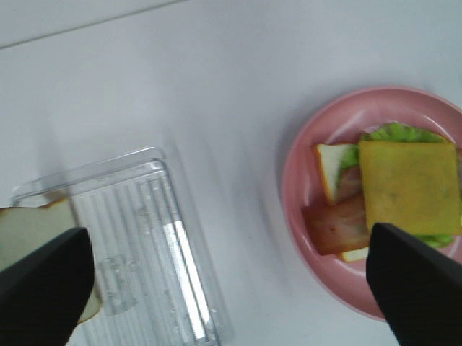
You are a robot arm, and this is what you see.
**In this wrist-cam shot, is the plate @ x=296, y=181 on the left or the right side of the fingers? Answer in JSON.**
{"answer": "right"}

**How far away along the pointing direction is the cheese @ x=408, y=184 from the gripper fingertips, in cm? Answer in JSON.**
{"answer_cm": 17.5}

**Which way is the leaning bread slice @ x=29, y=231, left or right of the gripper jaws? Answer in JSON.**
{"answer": "left"}

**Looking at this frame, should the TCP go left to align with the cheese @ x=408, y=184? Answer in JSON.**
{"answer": false}

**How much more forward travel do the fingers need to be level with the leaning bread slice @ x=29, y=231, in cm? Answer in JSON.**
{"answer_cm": 15.9}

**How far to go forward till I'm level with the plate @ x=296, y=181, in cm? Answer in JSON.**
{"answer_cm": 20.5}

